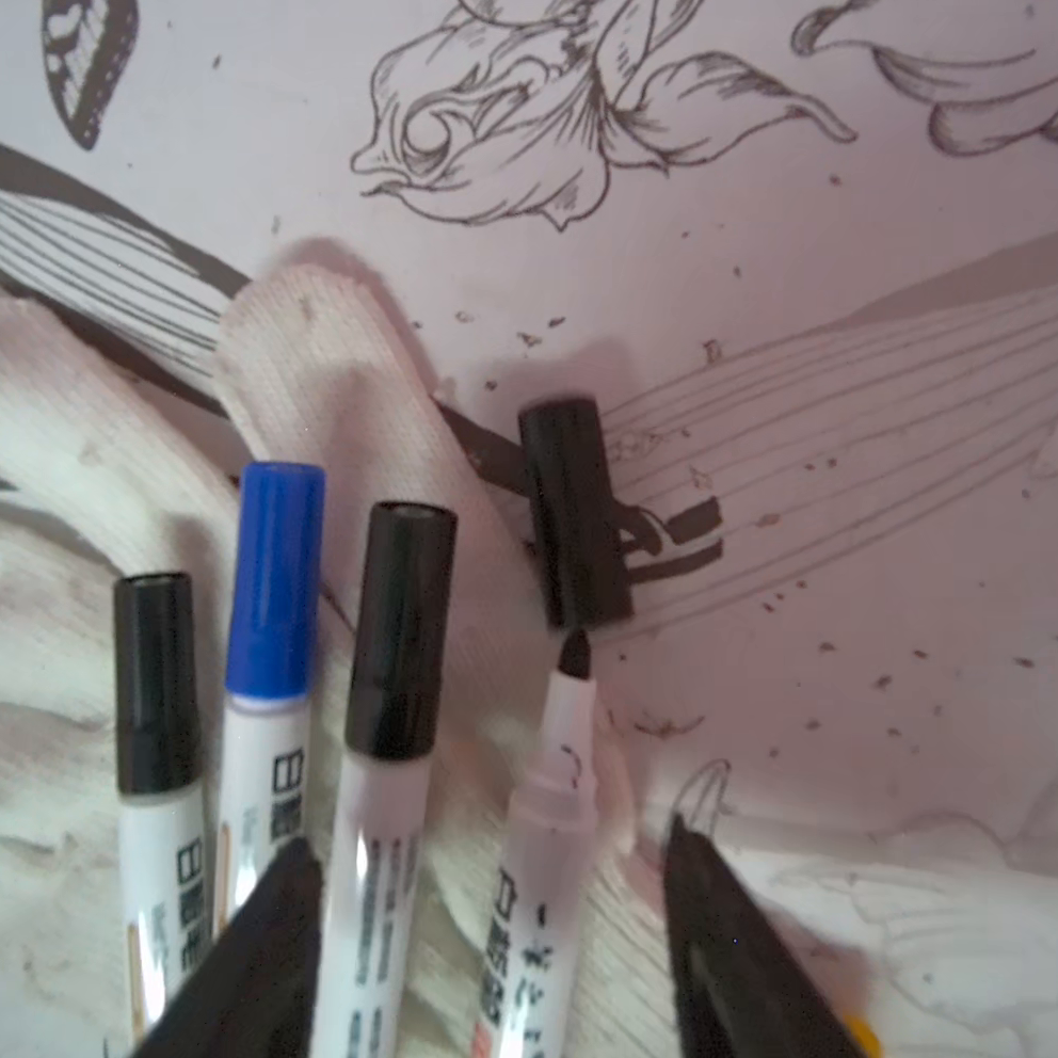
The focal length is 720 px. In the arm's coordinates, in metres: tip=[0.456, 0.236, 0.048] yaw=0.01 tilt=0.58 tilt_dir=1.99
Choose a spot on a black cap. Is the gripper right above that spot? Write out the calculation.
Black cap: at (406, 581)
Where the gripper would land: (517, 844)
Gap right in the image ≈ -0.015 m
Gap up in the image ≈ 0.036 m
Image right, in the arm's axes = (cos(yaw), sin(yaw)) = (cos(0.01), sin(0.01)) = (1.000, 0.010)
Image up, in the arm's axes = (-sin(yaw), cos(yaw)) = (-0.010, 1.000)
Move = gap right × image right + gap up × image up = -0.015 × (1.000, 0.010) + 0.036 × (-0.010, 1.000) = (-0.015, 0.036) m
New position = tip + move = (0.456, 0.236) + (-0.015, 0.036) = (0.441, 0.272) m
Length of the move = √((-0.015)² + 0.036²) = 0.039 m
Lined up (within 0.02 m)? 0.039 ≥ 0.02, so no
